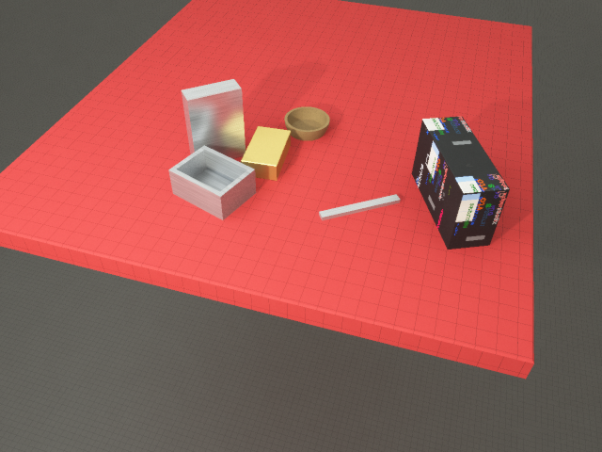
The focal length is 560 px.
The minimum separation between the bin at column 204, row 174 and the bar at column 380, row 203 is 8.5 cm.
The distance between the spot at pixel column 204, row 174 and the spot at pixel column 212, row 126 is 6.0 cm.
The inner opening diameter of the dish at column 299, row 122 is 5.5 cm.
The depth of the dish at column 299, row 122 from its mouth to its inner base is 1.6 cm.
